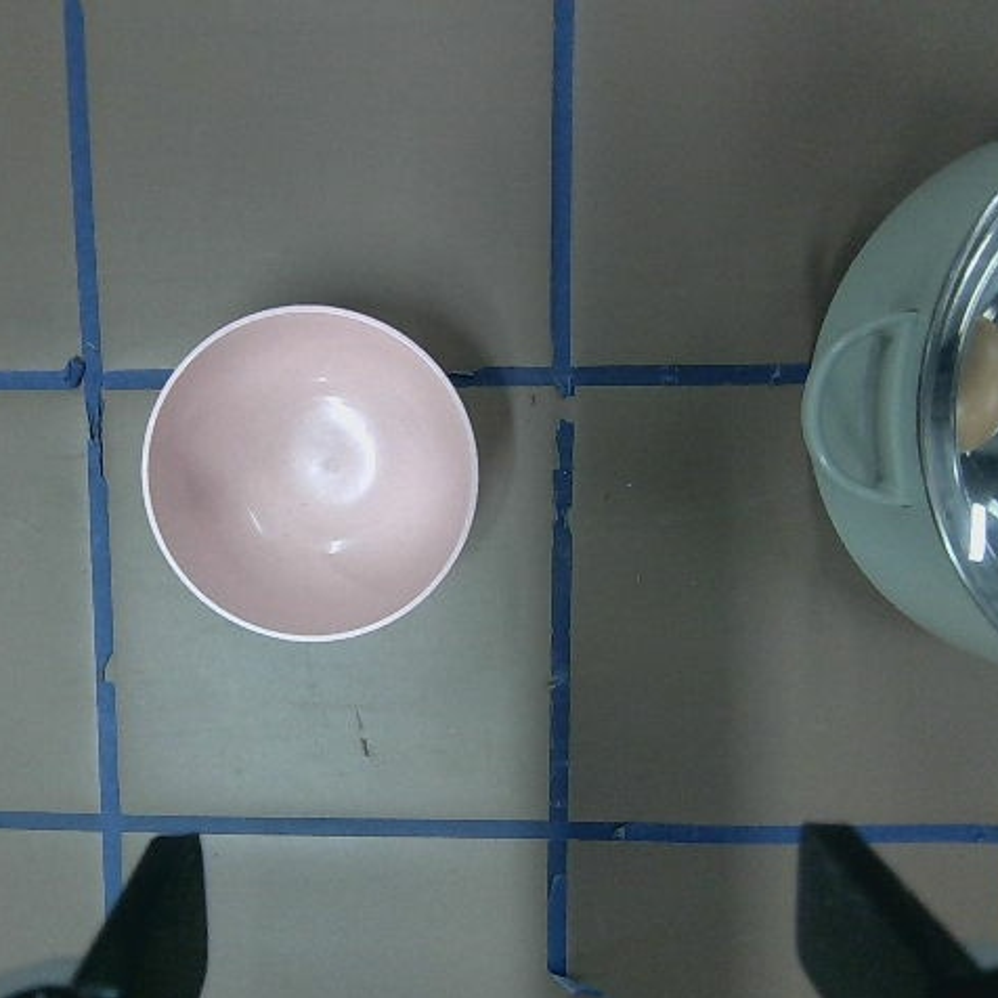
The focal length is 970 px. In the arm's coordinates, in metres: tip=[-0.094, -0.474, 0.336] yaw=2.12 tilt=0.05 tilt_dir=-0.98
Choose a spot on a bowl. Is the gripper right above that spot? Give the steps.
Bowl: pixel (311, 472)
Spot straight below the gripper: (477, 547)
Offset right in the image ≈ -0.084 m
Offset up in the image ≈ 0.039 m
Image right, in the arm's axes = (cos(yaw), sin(yaw)) = (cos(2.12), sin(2.12)) = (-0.522, 0.853)
Image up, in the arm's axes = (-sin(yaw), cos(yaw)) = (-0.853, -0.522)
Move = offset right × image right + offset up × image up = -0.084 × (-0.522, 0.853) + 0.039 × (-0.853, -0.522) = (0.011, -0.092) m
New position = tip + move = (-0.094, -0.474) + (0.011, -0.092) = (-0.083, -0.566) m
Length of the move = √(0.011² + (-0.092)²) = 0.093 m
Lined up (within 0.02 m)? 0.093 ≥ 0.02, so no
